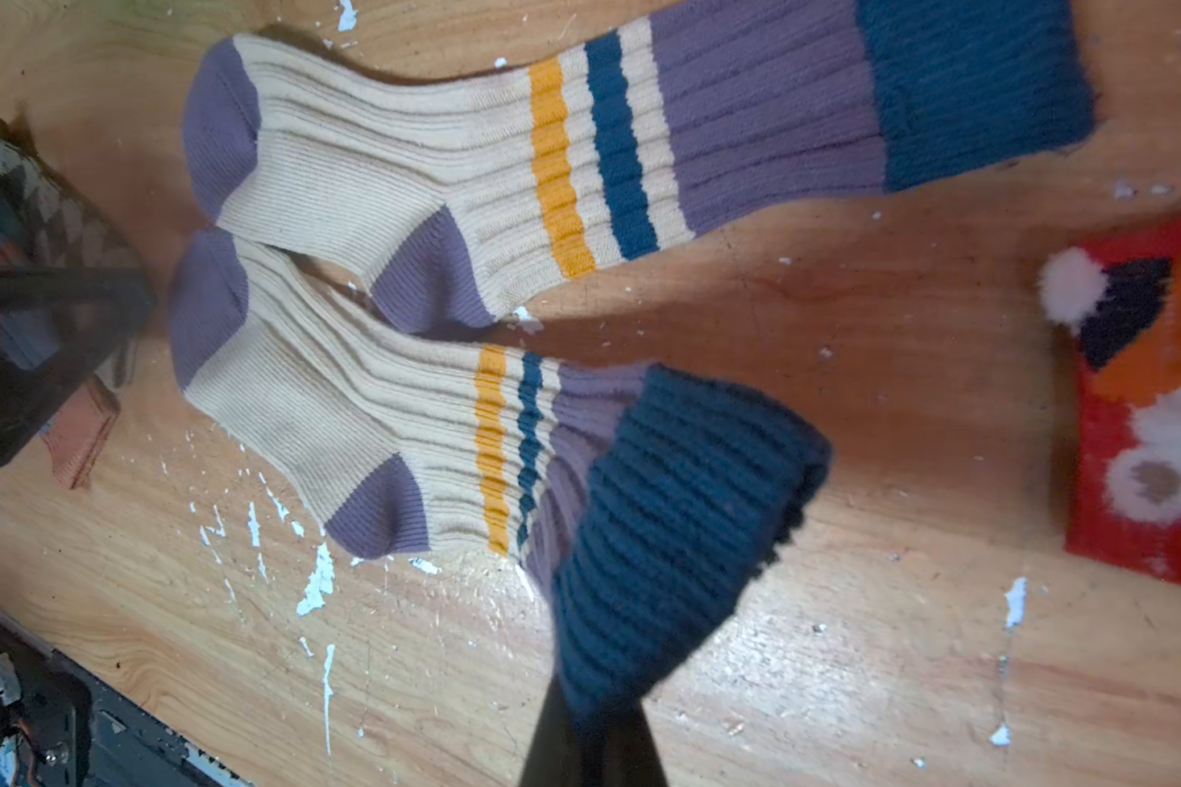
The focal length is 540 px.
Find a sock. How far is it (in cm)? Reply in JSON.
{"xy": [876, 64], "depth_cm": 14.2}
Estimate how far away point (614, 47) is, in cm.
17.1
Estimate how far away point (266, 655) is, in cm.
27.0
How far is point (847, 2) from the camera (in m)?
0.144
